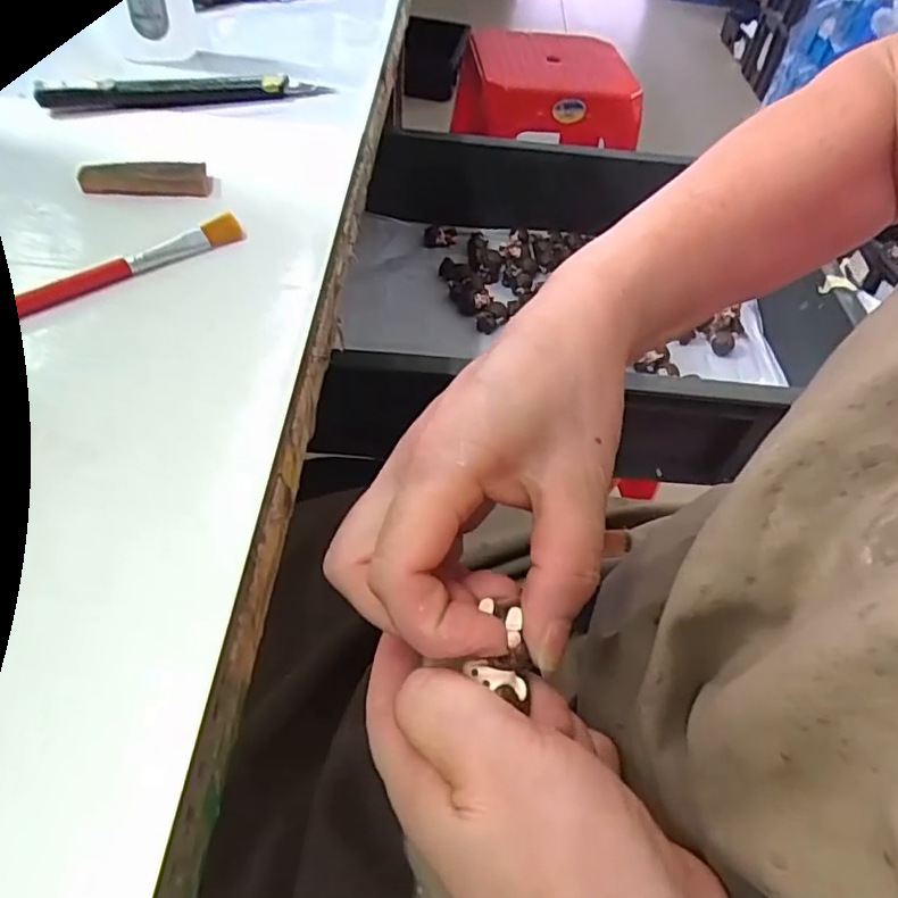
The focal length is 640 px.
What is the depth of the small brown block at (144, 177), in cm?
26.7
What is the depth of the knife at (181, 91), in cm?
32.2
